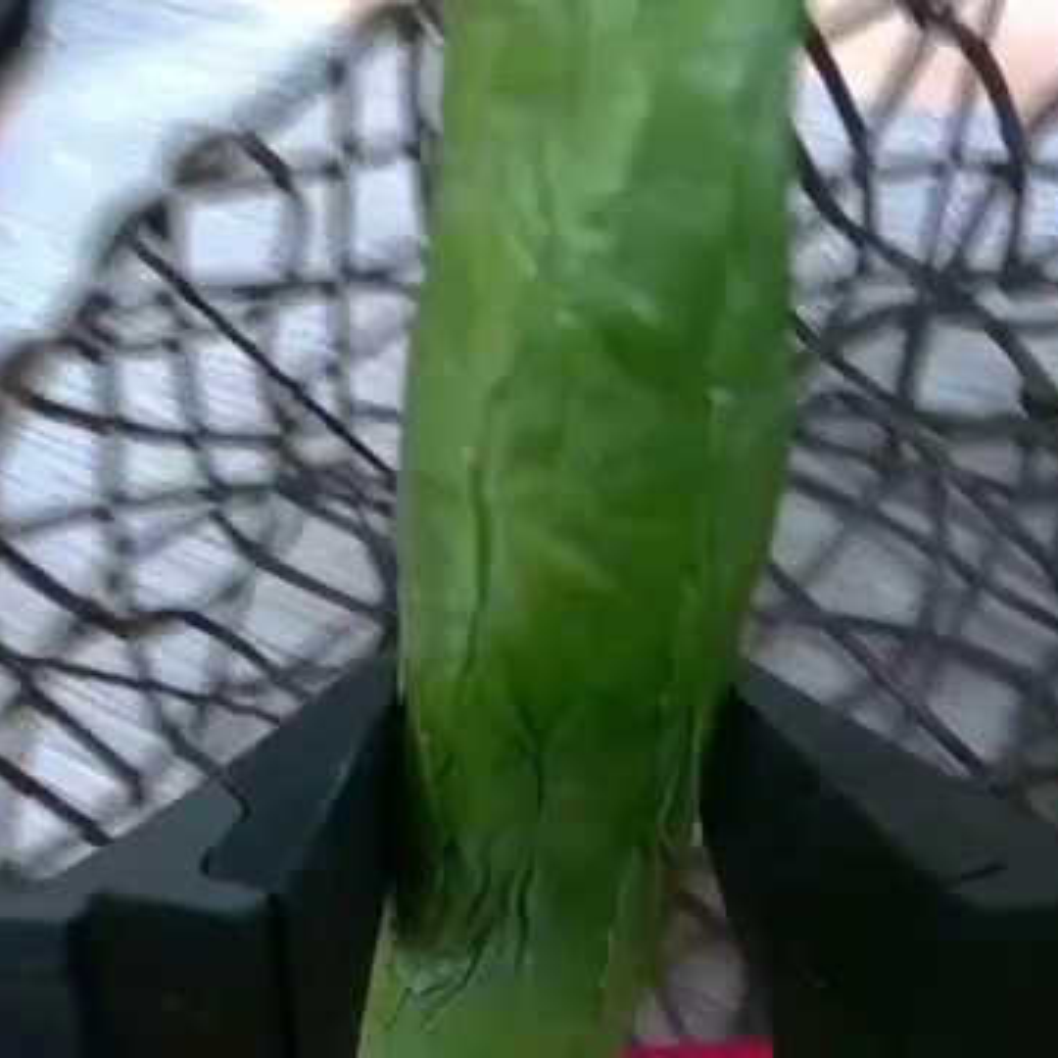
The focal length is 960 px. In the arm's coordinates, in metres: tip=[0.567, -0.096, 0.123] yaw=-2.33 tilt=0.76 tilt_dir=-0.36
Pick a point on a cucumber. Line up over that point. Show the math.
Cucumber: pixel (592, 468)
Where the gripper would land: (539, 695)
Gap right in the picture ≈ 0.015 m
Gap up in the picture ≈ 0.012 m
Picture right, in the arm's axes = (cos(yaw), sin(yaw)) = (cos(-2.33), sin(-2.33)) = (-0.688, -0.725)
Picture up, in the arm's axes = (-sin(yaw), cos(yaw)) = (0.725, -0.688)
Move = gap right * picture right + gap up * picture up = 0.015 * (-0.688, -0.725) + 0.012 * (0.725, -0.688) = (-0.002, -0.019) m
New position = tip + move = (0.567, -0.096) + (-0.002, -0.019) = (0.565, -0.115) m
Distance to move = sqrt((-0.002)^2 + (-0.019)^2) = 0.019 m
Lined up before moving (within 0.02 m)? 0.019 < 0.02, so yes
